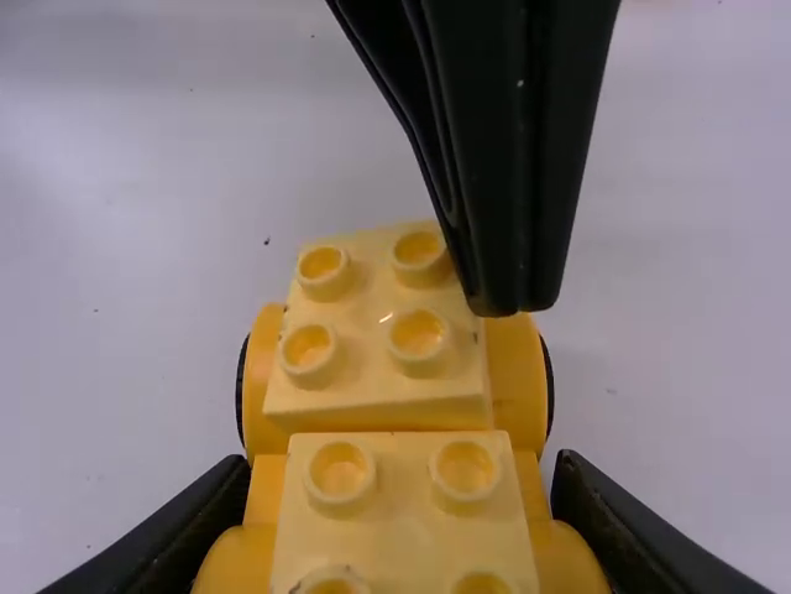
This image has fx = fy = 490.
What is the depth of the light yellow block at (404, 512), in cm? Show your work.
Actual span ≈ 3.2 cm
Edge pixels: (281, 512), (523, 512)
Apparent span = 523 - 281 = 242 px
Distance = focal length * actual span / apparent span = 490 * 3.2 / 242 = 6.5 cm
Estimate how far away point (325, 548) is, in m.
0.060
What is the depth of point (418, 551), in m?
0.060
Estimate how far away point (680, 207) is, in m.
0.173
